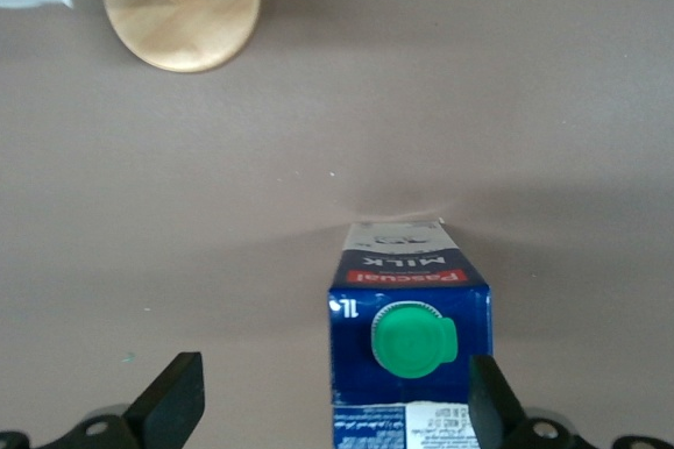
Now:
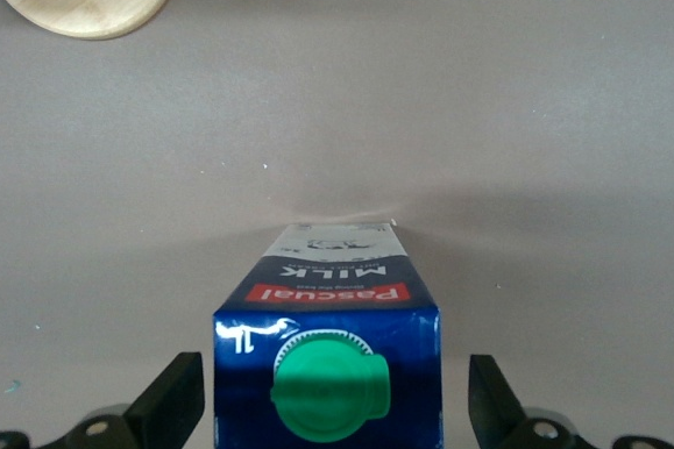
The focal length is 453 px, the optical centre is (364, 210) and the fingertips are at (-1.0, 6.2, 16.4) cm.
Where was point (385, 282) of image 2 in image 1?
[446, 268]
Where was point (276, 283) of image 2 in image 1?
[364, 269]
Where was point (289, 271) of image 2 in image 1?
[369, 261]
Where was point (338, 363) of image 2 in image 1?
[419, 323]
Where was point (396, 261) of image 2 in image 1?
[451, 252]
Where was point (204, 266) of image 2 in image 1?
[281, 259]
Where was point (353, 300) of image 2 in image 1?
[425, 281]
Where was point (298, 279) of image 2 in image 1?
[378, 267]
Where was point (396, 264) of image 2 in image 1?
[451, 255]
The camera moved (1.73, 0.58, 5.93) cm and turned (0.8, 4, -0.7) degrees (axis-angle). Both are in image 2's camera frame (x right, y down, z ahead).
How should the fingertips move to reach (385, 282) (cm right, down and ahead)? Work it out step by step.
Match in image 1: (446, 268)
Lens distortion: small
Corrected for the turn = (446, 268) rotated by (-0.8, -4, 0.7) degrees = (413, 275)
Shift in x = 413 - 385 = 28 px
Pixels from centre = 413 - 364 = 49 px
Depth = (focal length * move right - pixels from centre * move ahead) / shift = (453 * 1.73 - 49 * 5.93) / 28 = (783.69 - 290.57) / 28 = 493.12 / 28 = 17.6 cm
Right of the camera = (x - centre x) * depth / focal length = (385 - 364) * 17.6 / 453 = 0.8 cm
Down from the camera = (y - centre y) * depth / focal length = (282 - 210) * 17.6 / 453 = 2.8 cm
Offset = (right, down, depth) - fingertips = (0.8, 2.8, 17.6) - (-1.0, 6.2, 16.4) = (1.8, -3.4, 1.2) cm
Between the fingers? no
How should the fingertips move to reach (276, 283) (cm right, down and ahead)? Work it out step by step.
Match in image 1: (364, 269)
Lens distortion: small
Corrected for the turn = (364, 269) rotated by (-0.8, -4, 0.7) degrees = (332, 275)
Shift in x = 332 - 276 = 56 px
Pixels from centre = 332 - 364 = -32 px
Depth = (focal length * move right - pixels from centre * move ahead) / shift = (453 * 1.73 - (-32) * 5.93) / 56 = (783.69 - (-189.76)) / 56 = 973.45 / 56 = 17.4 cm
Right of the camera = (x - centre x) * depth / focal length = (276 - 364) * 17.4 / 453 = -3.4 cm
Down from the camera = (y - centre y) * depth / focal length = (283 - 210) * 17.4 / 453 = 2.8 cm
Offset = (right, down, depth) - fingertips = (-3.4, 2.8, 17.4) - (-1.0, 6.2, 16.4) = (-2.4, -3.4, 1.0) cm
Between the fingers? no
